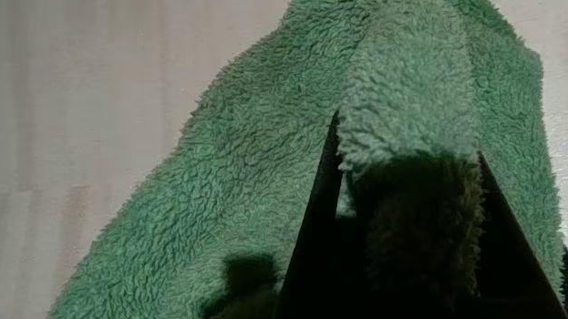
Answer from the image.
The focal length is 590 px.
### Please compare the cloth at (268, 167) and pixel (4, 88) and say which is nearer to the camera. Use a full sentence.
Comparing the cloth at (268, 167) with pixel (4, 88), the nearer to the camera is the cloth at (268, 167).

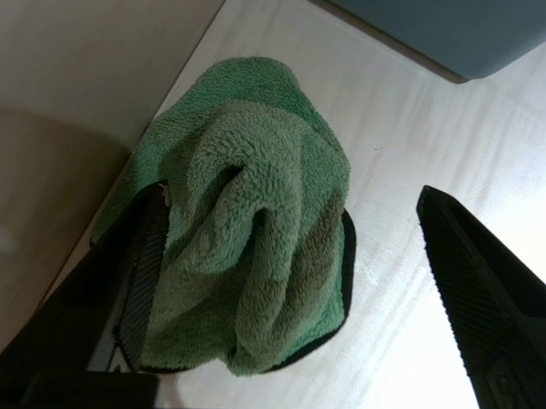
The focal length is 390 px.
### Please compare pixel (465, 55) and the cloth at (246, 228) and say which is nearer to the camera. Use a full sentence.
Comparing pixel (465, 55) with the cloth at (246, 228), the nearer to the camera is the cloth at (246, 228).

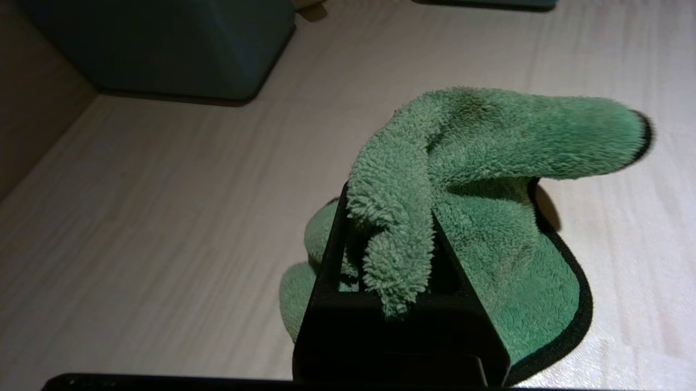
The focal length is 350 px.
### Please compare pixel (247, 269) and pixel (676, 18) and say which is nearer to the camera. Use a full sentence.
Comparing pixel (247, 269) with pixel (676, 18), the nearer to the camera is pixel (247, 269).

